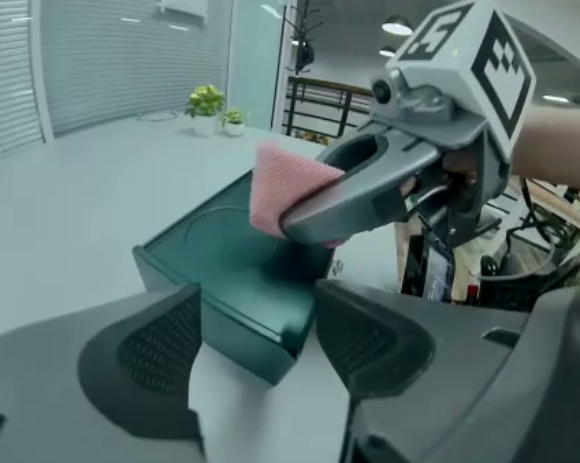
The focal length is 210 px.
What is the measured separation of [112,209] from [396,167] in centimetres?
34.5

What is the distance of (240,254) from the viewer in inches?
6.34

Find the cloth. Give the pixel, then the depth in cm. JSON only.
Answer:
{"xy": [285, 189], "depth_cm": 12.2}

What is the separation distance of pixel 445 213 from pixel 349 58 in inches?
169.81

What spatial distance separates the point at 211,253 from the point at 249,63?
1.696 m

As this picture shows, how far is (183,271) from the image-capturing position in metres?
0.136

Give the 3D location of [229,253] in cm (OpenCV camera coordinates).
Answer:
(-4.7, 1.8, 16.0)

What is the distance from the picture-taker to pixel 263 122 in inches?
73.42

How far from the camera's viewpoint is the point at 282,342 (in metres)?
0.111

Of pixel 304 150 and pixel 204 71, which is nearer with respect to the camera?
pixel 304 150

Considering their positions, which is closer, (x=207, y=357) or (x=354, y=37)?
(x=207, y=357)

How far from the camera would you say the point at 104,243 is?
196 millimetres

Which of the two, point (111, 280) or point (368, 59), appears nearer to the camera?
point (111, 280)

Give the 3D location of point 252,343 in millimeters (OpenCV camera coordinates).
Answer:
(-20, 67, 119)

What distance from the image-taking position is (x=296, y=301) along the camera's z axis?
138 millimetres

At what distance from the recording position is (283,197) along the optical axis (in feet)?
0.408

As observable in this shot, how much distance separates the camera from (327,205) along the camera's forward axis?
0.115m

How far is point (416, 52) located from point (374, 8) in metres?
4.361
